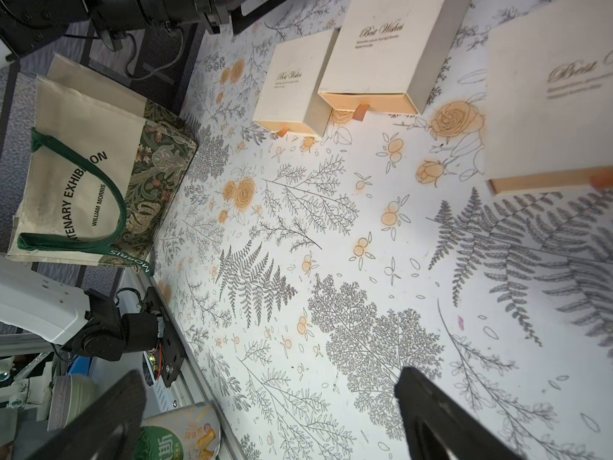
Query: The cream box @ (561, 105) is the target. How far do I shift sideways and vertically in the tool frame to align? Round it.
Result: The sideways and vertical offset from the gripper's axis to the cream box @ (561, 105) is 15 cm right and 8 cm up.
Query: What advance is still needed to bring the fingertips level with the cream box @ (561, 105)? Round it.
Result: Approx. 9 cm.
